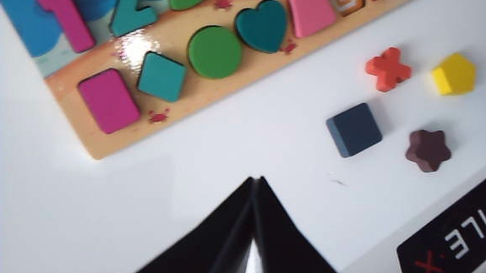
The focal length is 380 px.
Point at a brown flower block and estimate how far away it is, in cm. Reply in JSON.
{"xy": [428, 150], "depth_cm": 29.5}
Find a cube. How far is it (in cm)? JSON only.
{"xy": [353, 130], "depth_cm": 28.0}
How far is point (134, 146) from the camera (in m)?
0.243
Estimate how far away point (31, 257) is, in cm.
21.8
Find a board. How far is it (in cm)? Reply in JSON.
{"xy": [100, 150], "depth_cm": 23.4}
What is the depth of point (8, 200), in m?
0.218
